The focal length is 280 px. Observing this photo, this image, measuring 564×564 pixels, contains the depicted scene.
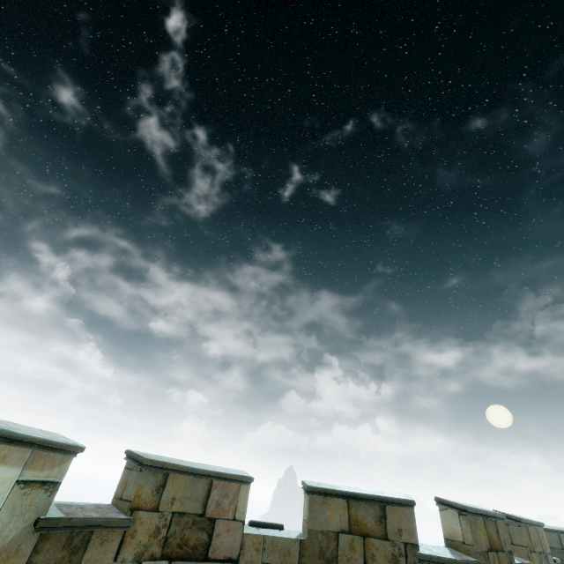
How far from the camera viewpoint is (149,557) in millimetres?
4523

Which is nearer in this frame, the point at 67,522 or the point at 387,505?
the point at 67,522

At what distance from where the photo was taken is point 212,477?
561cm

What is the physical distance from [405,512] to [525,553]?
4.87m

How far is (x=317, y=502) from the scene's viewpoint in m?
6.06

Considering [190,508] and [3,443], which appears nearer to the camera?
[3,443]

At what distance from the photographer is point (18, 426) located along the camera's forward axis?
346cm

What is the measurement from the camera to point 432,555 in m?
5.30

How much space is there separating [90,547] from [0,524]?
146 cm

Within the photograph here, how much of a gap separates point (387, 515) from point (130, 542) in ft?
15.8

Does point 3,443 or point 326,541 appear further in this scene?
point 326,541

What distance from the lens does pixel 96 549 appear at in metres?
4.04

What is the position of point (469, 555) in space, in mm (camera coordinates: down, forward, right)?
(5443, 5609, 3725)

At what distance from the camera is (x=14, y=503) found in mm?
3223

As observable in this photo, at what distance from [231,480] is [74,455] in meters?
3.09

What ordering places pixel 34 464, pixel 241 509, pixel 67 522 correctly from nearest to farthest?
pixel 34 464, pixel 67 522, pixel 241 509

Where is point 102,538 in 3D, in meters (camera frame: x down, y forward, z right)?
(3.75, 4.13, -2.63)

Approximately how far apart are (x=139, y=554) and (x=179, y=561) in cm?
77

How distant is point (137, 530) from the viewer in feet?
14.8

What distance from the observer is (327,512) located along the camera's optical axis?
19.6ft

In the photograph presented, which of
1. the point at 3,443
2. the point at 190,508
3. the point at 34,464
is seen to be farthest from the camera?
the point at 190,508

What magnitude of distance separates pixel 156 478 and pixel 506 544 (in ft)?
26.8

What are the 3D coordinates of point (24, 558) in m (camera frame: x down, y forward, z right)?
(3.25, 3.32, -3.03)
